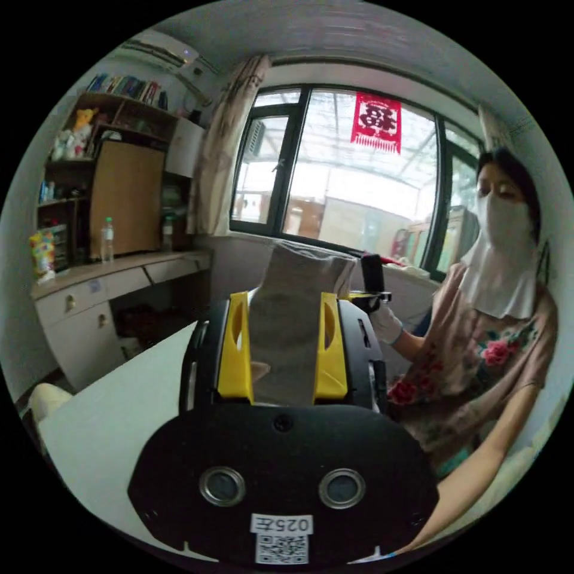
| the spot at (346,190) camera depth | 47.9 inches. |
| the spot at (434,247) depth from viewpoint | 42.2 inches. |
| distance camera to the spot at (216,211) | 40.6 inches. |
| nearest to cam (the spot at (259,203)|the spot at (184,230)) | The spot at (184,230). |
